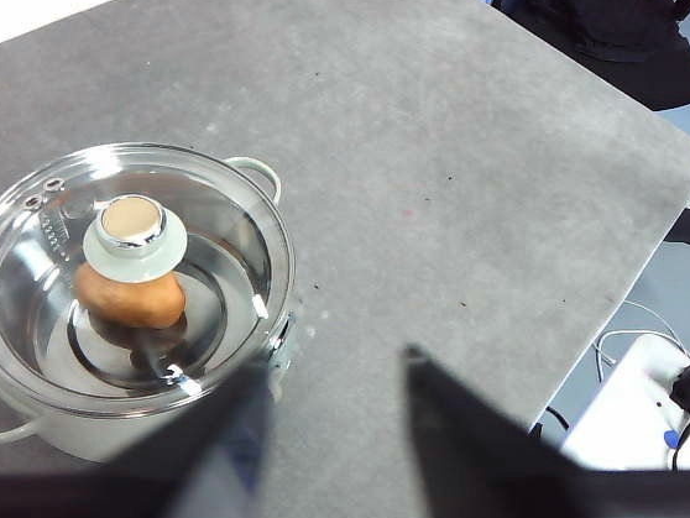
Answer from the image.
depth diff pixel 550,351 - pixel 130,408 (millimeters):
234
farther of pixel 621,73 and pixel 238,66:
pixel 621,73
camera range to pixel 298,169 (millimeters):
689
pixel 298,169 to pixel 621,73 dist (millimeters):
1077
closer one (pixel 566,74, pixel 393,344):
pixel 393,344
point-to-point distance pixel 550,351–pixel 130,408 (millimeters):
431
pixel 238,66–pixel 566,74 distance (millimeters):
509
